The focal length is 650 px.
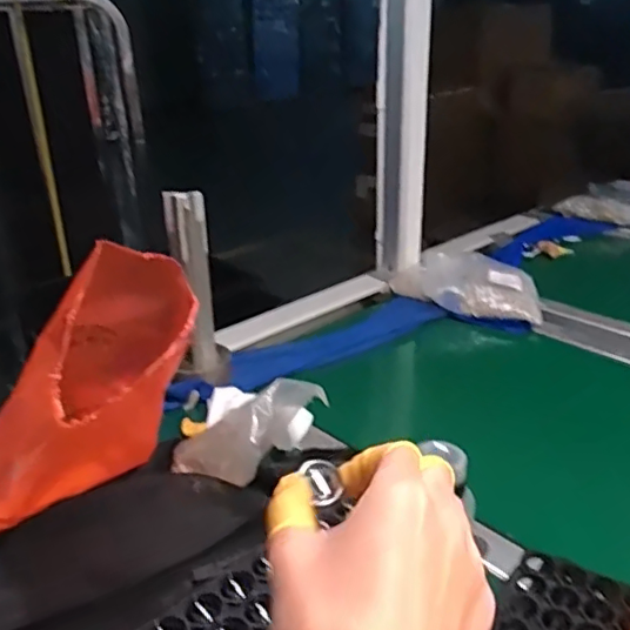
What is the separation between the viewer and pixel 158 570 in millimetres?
539

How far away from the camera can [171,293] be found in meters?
0.635

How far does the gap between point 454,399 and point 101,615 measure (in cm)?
69.6

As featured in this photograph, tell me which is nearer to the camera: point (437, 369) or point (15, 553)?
point (15, 553)

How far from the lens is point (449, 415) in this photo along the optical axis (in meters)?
1.080

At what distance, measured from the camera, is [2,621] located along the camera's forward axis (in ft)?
1.565

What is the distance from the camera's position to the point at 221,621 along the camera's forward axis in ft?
1.166

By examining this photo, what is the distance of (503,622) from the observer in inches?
18.50

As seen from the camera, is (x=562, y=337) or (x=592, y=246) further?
(x=592, y=246)

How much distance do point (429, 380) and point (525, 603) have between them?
60.1 centimetres

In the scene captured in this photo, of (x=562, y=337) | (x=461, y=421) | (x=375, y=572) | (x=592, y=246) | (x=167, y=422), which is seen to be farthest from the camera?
(x=592, y=246)

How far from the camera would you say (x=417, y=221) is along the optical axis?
117.6 centimetres

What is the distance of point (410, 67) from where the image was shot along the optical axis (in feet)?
3.477

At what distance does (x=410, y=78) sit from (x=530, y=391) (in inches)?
21.30

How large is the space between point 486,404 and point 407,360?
0.497 ft

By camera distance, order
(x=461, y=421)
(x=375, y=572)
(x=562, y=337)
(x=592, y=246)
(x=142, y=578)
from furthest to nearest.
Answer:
(x=592, y=246)
(x=461, y=421)
(x=562, y=337)
(x=142, y=578)
(x=375, y=572)

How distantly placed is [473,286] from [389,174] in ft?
0.890

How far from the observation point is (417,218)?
46.18 inches

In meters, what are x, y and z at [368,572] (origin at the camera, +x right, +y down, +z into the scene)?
(0.019, 0.094, 0.238)

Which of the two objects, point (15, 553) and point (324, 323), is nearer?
point (15, 553)

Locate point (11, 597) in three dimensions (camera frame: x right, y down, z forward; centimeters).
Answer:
(-22.5, 21.0, 48.5)

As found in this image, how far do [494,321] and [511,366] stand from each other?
79mm

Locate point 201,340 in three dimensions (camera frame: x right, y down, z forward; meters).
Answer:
(-0.143, 0.032, 0.826)
